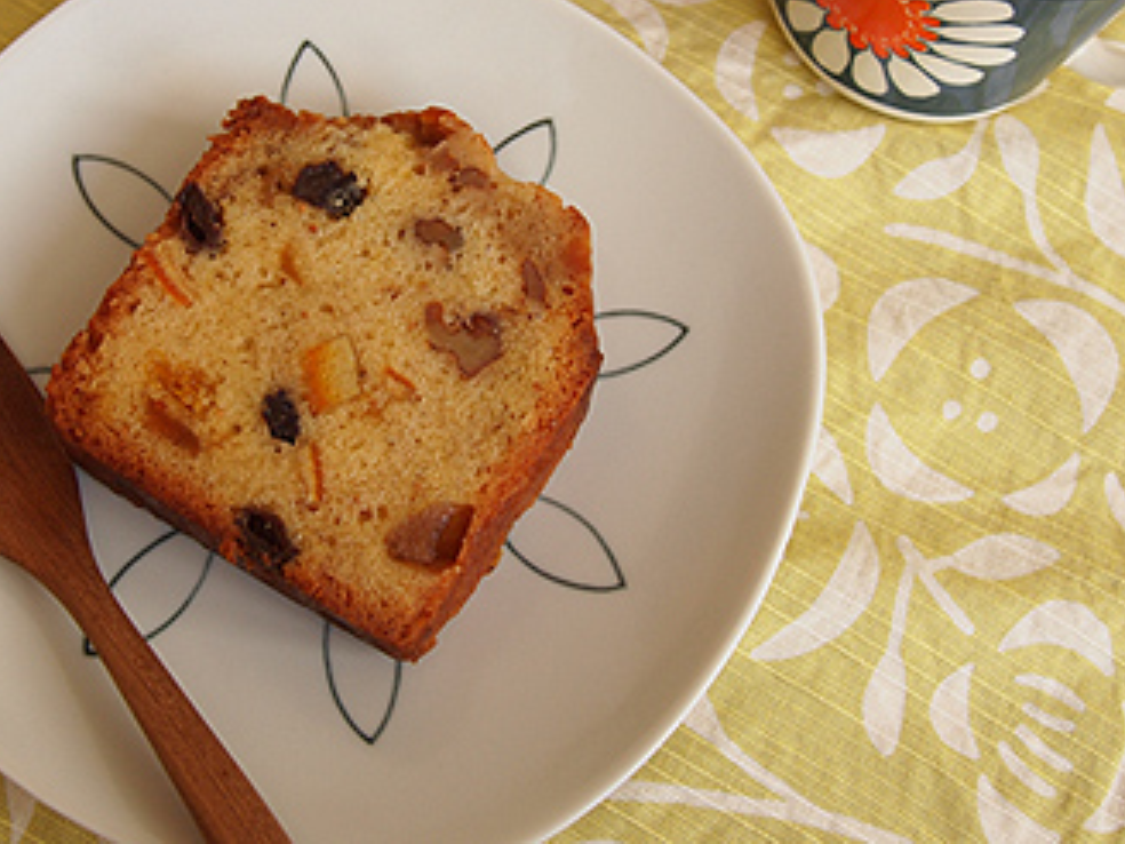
Distance of the spot at (x=536, y=94) relative to the pound cake slice at (x=344, y=361), in millimetres? Answer: around 66 mm
Give me the range from the camera to the pound cake slice at (x=344, y=361). (in millimetres) Answer: around 313 mm
Depth to the spot at (x=996, y=506), please. (in millimetres) Answer: around 342 mm
how far between the spot at (x=996, y=506) and the spot at (x=547, y=25)
(in millimetres) Answer: around 118 mm
